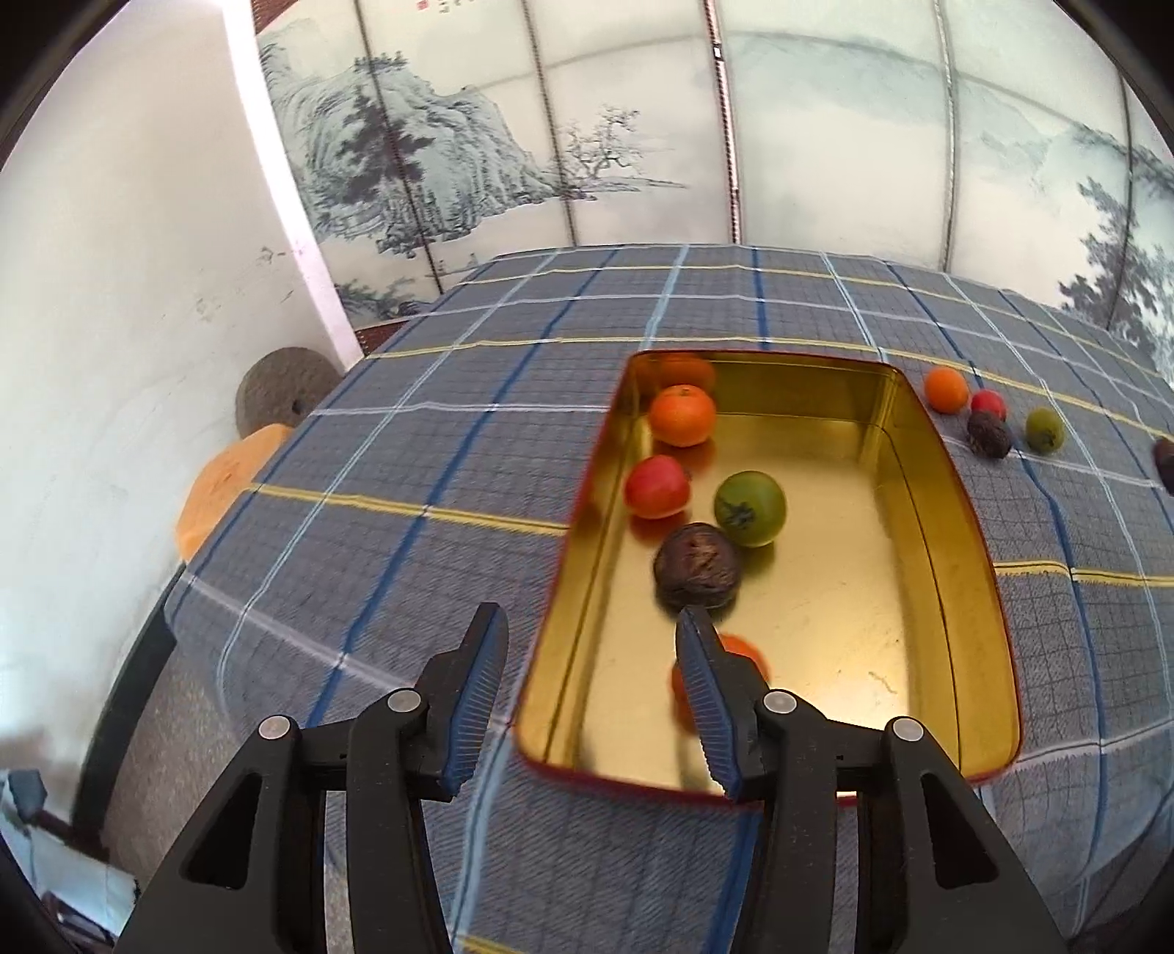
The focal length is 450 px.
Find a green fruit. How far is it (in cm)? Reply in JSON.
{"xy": [748, 501], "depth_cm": 19.5}
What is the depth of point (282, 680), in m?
0.196
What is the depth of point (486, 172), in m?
1.004
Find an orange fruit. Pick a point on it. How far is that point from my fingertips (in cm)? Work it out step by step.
Where the fingertips would meet: at (587, 614), depth ≈ 13.1 cm
Orange fruit: at (682, 415), depth ≈ 25.2 cm
Forward = object depth − fingertip depth = 25.2 − 13.1 = 12.1 cm
Right of the fingertips ≈ 5.4 cm
Down from the fingertips ≈ -8.1 cm
Distance = √(forward² + right² + down²) = √(12.1² + 5.4² + (-8.1)²) = 15.5 cm
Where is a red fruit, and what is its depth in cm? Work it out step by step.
Position in the image: (658, 481)
Edge pixels: (624, 498), (688, 477)
Span in pixels = √((688 − 624)² + (498 − 477)²) = 67 px
Real span ≈ 3.3 cm
Distance from the camera = focal length × real span ÷ span in pixels = 450 × 3.3 ÷ 67 = 22.2 cm
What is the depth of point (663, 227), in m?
0.922
